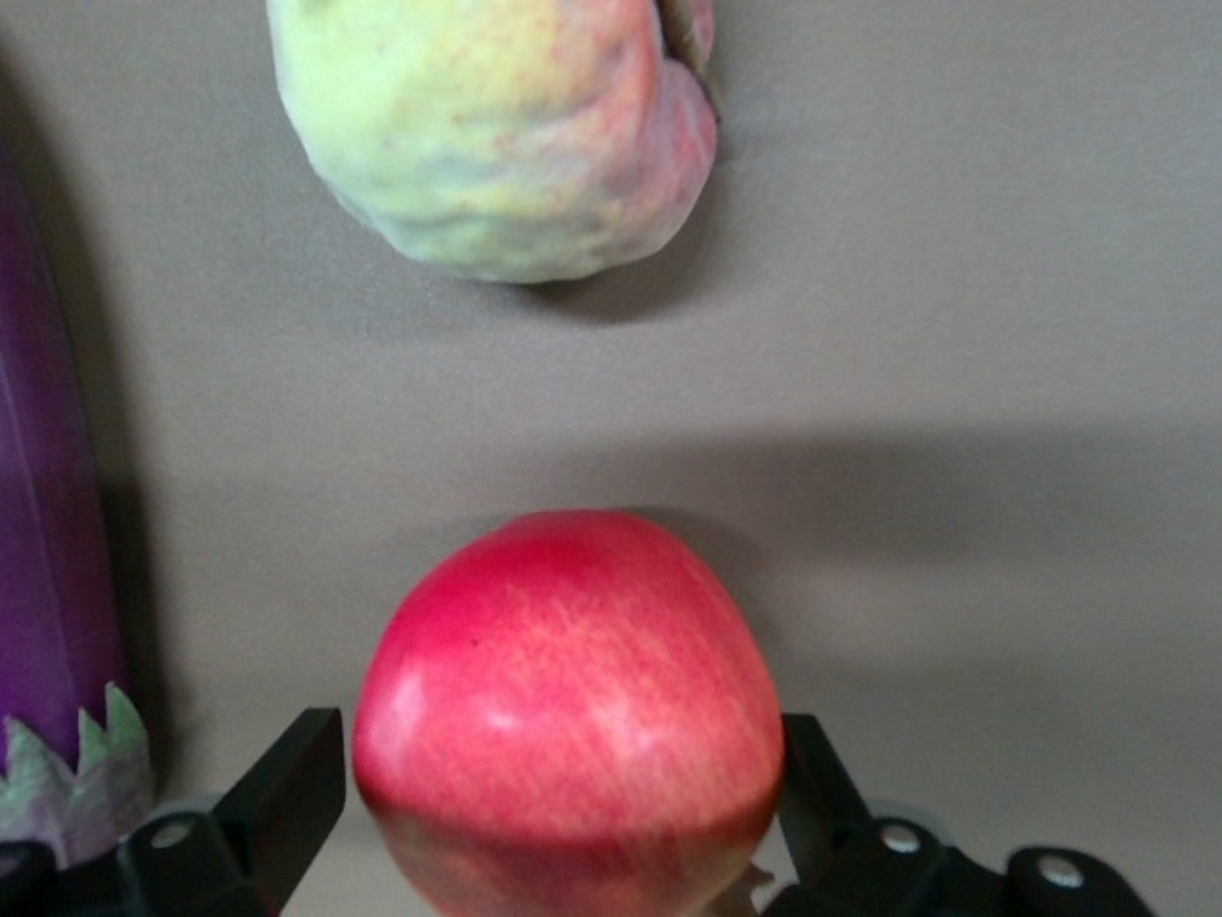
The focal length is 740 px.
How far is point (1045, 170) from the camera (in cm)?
15.3
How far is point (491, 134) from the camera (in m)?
0.098
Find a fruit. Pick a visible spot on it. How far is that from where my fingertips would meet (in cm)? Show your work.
Where the fingertips would meet: at (567, 730), depth ≈ 16.4 cm
Fruit: at (566, 744), depth ≈ 10.9 cm
Forward = object depth - fingertip depth = 10.9 - 16.4 = -5.5 cm
Right of the fingertips ≈ 0.3 cm
Down from the fingertips ≈ -1.8 cm
Straight-line distance = √(forward² + right² + down²) = √((-5.5)² + 0.3² + (-1.8)²) = 5.8 cm
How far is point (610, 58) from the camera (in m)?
0.097
